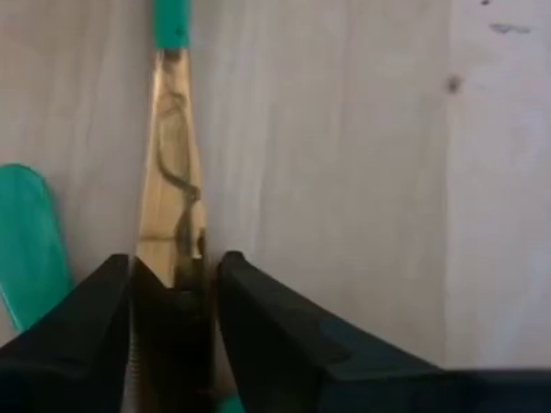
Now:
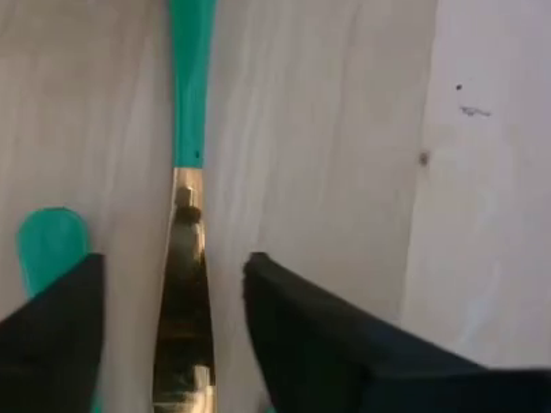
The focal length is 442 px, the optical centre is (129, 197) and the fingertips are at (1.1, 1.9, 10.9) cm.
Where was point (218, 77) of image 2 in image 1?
[201, 7]
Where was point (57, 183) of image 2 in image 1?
[18, 142]
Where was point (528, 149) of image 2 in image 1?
out of view
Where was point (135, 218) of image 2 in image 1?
[112, 176]
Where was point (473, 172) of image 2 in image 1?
[515, 98]
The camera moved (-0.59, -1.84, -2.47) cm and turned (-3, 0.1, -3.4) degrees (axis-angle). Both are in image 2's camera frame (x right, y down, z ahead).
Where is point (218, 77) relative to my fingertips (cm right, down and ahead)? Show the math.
Match in image 1: (201, 7)
Lens distortion: small
With the camera's turn undone = (201, 7) rotated by (3, -0.1, 3.4) degrees = (214, -16)
Parallax in y = -16 - 77 = -93 px
Pixels from centre = -16 - 197 = -213 px
Depth = (focal length * move down - pixels from centre * move ahead) / parallax = (442 * (-1.84) - (-213) * (-2.47)) / (-93) = (-813.28 - 526.11) / (-93) = -1339.39 / (-93) = 14.4 cm
Right of the camera = (x - centre x) * depth / focal length = (218 - 129) * 14.4 / 442 = 2.9 cm
Down from the camera = (y - centre y) * depth / focal length = (77 - 197) * 14.4 / 442 = -3.9 cm
From the fingertips = (right, down, depth) - fingertips = (2.9, -3.9, 14.4) - (1.1, 1.9, 10.9) = (1.8, -5.8, 3.5) cm
Would closing now pinch that exact spot? no
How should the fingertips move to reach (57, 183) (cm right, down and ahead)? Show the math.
Match in image 1: (18, 142)
Lens distortion: small
With the camera's turn undone = (18, 142) rotated by (3, -0.1, 3.4) degrees = (20, 112)
Parallax in y = 112 - 183 = -71 px
Pixels from centre = 112 - 197 = -85 px
Depth = (focal length * move down - pixels from centre * move ahead) / parallax = (442 * (-1.84) - (-85) * (-2.47)) / (-71) = (-813.28 - 209.95) / (-71) = -1023.23 / (-71) = 14.4 cm
Right of the camera = (x - centre x) * depth / focal length = (57 - 129) * 14.4 / 442 = -2.3 cm
Down from the camera = (y - centre y) * depth / focal length = (183 - 197) * 14.4 / 442 = -0.5 cm
From the fingertips = (right, down, depth) - fingertips = (-2.3, -0.5, 14.4) - (1.1, 1.9, 10.9) = (-3.4, -2.4, 3.5) cm
Would closing now pinch that exact spot? no
